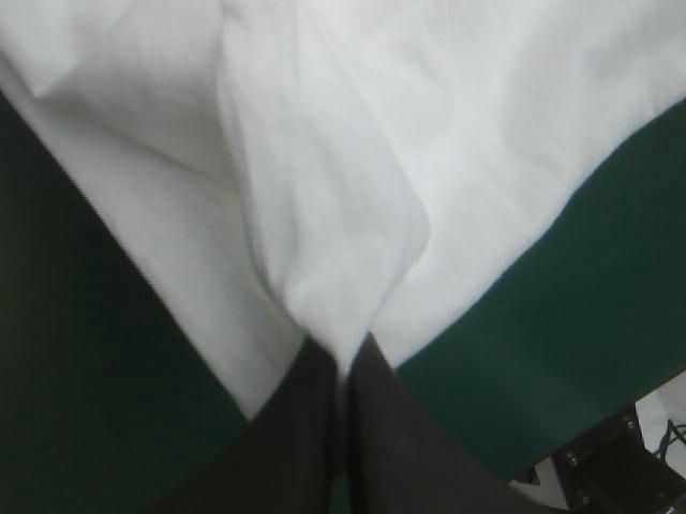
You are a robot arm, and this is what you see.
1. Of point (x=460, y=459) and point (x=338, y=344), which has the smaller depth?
point (x=460, y=459)
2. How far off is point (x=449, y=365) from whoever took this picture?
23.5cm
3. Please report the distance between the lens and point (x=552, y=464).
37.0cm
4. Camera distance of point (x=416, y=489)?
6.2cm
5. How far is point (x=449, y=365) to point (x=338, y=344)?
14.2cm
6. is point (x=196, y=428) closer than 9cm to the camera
no
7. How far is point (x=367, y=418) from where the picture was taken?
8.2cm
